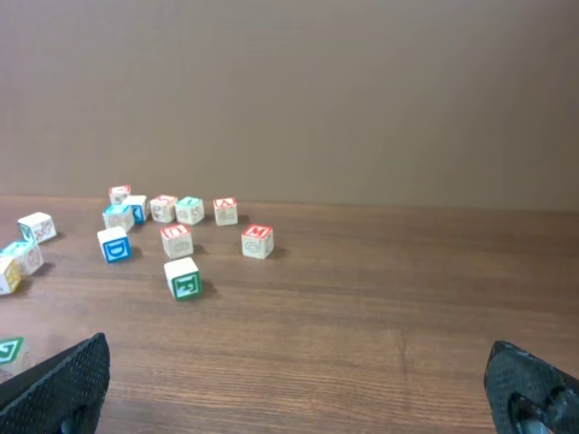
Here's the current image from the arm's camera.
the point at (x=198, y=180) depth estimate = 0.642 m.
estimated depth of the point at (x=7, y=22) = 0.560 m.
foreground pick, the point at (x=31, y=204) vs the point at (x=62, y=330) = The point at (x=62, y=330).
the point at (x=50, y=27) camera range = 0.557 m.
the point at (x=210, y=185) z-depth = 0.644 m.
